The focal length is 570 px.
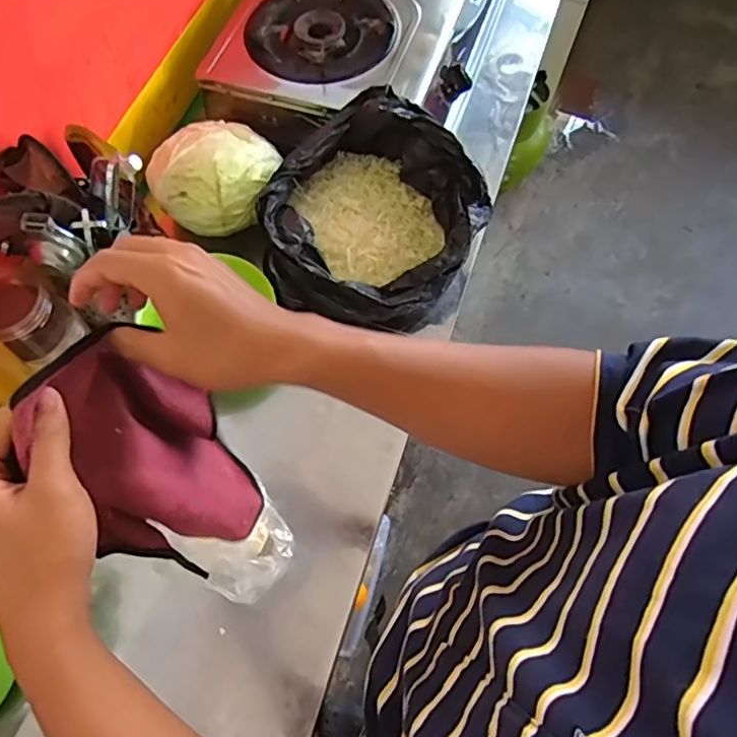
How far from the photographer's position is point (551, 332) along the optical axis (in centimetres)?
169.2

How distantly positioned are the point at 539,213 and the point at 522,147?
20.3cm

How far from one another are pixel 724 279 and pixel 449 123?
120.9 centimetres

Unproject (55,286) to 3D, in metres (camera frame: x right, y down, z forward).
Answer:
(-0.375, -0.098, 0.669)

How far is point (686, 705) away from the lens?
210 mm

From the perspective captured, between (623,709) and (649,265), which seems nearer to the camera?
(623,709)

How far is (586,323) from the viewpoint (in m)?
1.703

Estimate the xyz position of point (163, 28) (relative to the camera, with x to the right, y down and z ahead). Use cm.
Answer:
(-29.8, -49.2, 83.4)

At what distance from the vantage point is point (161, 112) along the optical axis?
876 millimetres

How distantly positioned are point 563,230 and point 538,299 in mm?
243

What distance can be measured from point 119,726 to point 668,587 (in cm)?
27.7

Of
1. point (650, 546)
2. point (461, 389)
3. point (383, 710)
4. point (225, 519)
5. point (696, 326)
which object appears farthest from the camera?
point (696, 326)

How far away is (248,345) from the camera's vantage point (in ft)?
1.180

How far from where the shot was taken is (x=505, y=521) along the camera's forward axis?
1.514 ft

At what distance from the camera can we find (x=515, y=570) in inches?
15.11

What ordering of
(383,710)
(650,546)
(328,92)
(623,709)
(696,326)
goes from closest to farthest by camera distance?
(623,709)
(650,546)
(383,710)
(328,92)
(696,326)

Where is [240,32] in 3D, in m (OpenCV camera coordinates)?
(-0.186, -0.481, 0.831)

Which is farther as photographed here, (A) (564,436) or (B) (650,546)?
(A) (564,436)

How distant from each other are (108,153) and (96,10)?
0.593 ft

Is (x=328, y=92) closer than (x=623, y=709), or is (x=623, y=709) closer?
(x=623, y=709)

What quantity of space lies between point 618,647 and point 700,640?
0.038m

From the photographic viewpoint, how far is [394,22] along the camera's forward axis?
2.772ft

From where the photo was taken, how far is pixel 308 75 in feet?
2.672
